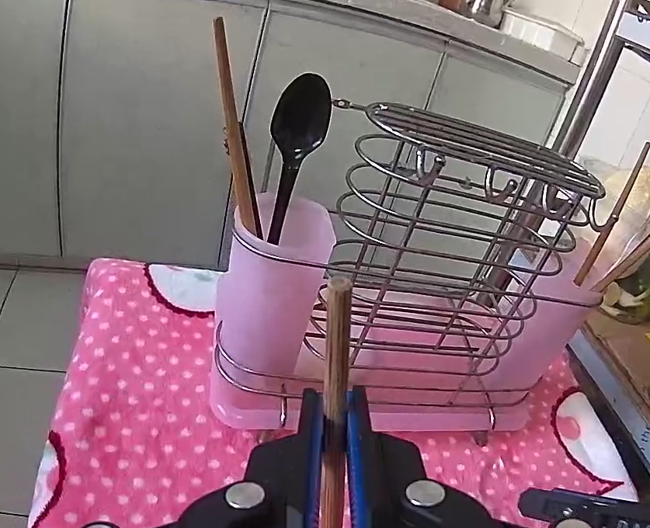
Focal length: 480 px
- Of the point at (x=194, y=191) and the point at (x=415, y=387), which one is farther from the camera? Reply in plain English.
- Measured from the camera, the farther of the point at (x=415, y=387) and the point at (x=194, y=191) is the point at (x=194, y=191).
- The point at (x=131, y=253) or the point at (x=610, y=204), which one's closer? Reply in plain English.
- In the depth comparison of the point at (x=610, y=204) and the point at (x=131, y=253), the closer one is the point at (x=610, y=204).
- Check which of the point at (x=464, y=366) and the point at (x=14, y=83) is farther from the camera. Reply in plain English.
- When the point at (x=464, y=366) and the point at (x=14, y=83) are compared by camera distance, the farther is the point at (x=14, y=83).
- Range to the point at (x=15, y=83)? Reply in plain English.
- In this image, the depth of the point at (x=15, y=83) is roughly 78 cm.
